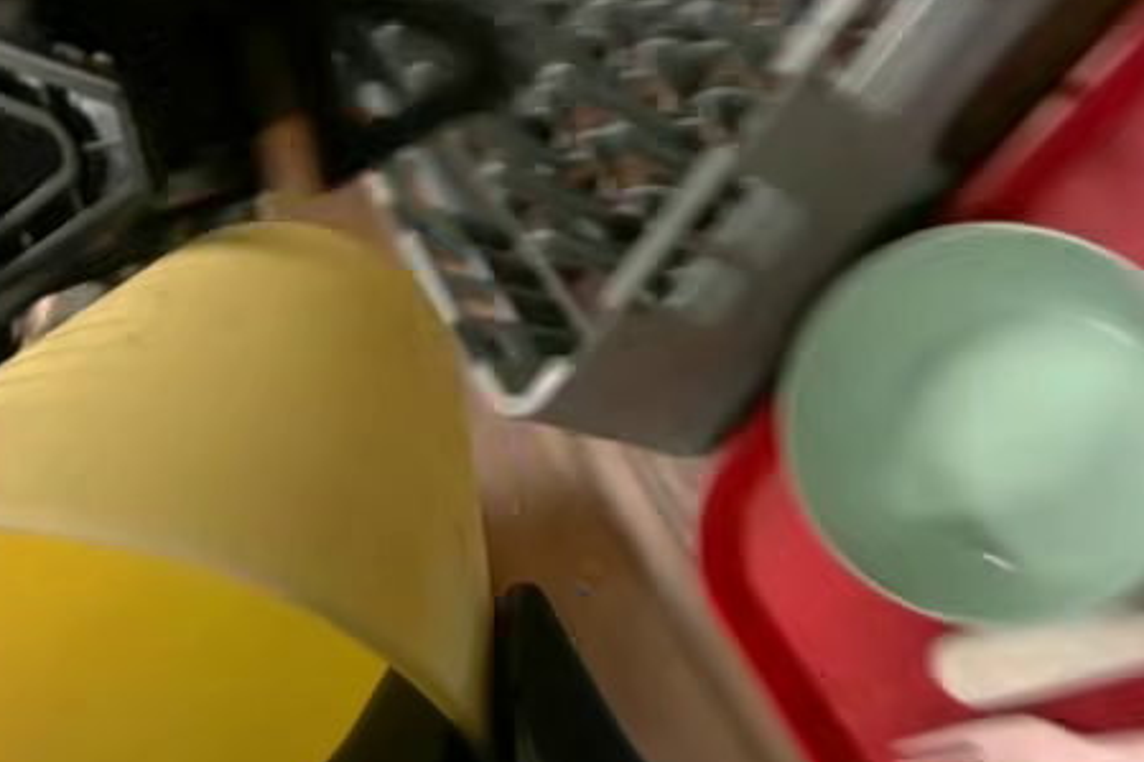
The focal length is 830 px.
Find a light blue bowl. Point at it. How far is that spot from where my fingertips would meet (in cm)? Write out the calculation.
Where the fingertips would meet: pixel (484, 622), depth ~ 9.5 cm
Light blue bowl: pixel (1007, 401), depth ~ 27.7 cm
Forward = object depth - fingertip depth = 27.7 - 9.5 = 18.2 cm
Right of the fingertips ~ 17.6 cm
Down from the fingertips ~ -0.7 cm
Total distance = sqrt(forward**2 + right**2 + down**2) = sqrt(18.2**2 + 17.6**2 + (-0.7)**2) = 25.3 cm
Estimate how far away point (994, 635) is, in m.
0.264
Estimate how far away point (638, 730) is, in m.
0.368
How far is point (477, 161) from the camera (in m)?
0.504
